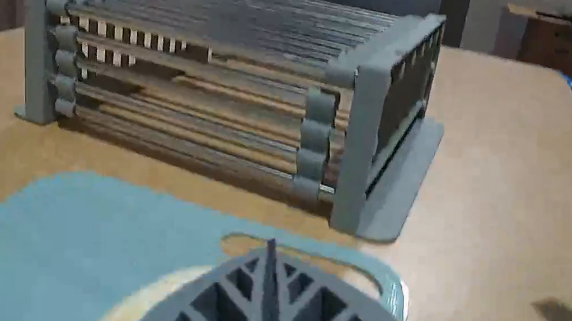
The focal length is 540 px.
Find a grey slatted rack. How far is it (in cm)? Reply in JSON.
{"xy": [299, 95], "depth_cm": 27.3}
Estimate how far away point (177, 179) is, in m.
0.306
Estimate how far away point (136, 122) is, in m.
0.326
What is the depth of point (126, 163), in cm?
31.7
